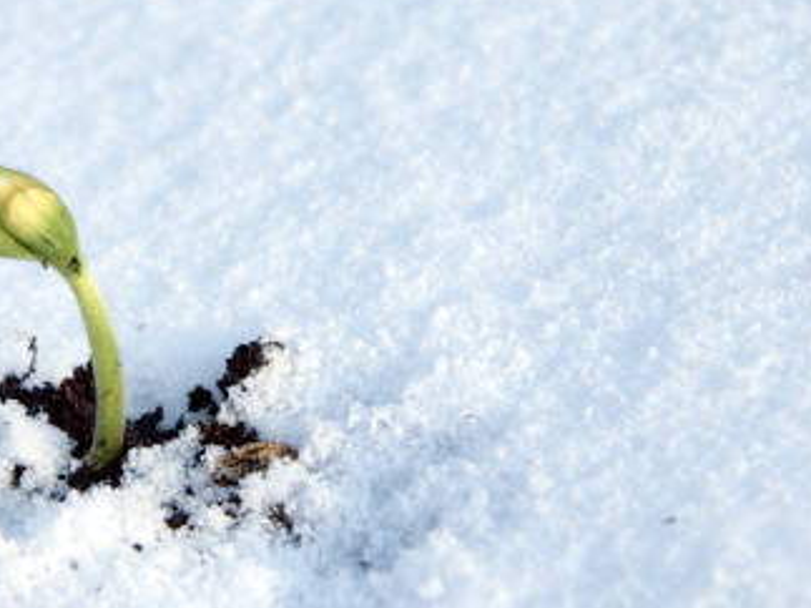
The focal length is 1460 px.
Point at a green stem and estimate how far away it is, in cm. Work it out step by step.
Location: (104, 373)
Opposite edges: (81, 262), (114, 458)
Size in pixels = √((114 - 81)² + (458 - 262)²) = 199 px
Physical size ≈ 4.1 cm
Depth = focal length · physical size / size in pixels = 1460 · 4.1 / 199 = 30.1 cm
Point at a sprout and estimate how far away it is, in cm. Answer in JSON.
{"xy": [38, 239], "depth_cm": 27.2}
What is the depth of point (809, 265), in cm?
31.9
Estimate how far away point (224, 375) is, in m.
0.329
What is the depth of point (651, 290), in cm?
32.4
